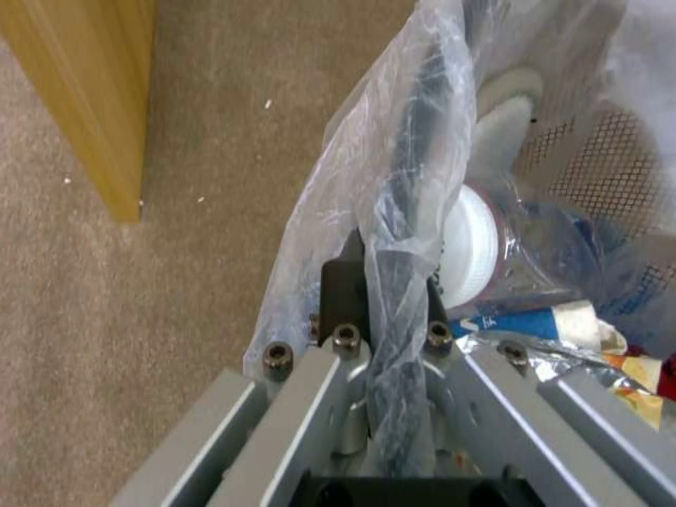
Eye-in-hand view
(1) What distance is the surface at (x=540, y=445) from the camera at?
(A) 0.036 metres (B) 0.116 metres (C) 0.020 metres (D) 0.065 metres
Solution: D
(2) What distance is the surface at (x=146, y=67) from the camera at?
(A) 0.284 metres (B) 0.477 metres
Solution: B
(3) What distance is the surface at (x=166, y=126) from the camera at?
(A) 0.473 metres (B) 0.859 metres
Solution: A
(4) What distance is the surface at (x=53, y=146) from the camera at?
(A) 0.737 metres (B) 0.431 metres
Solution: B
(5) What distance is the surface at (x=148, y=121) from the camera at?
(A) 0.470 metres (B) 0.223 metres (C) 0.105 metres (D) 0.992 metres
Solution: A
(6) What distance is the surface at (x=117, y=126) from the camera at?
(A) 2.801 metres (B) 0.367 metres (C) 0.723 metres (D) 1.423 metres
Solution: B
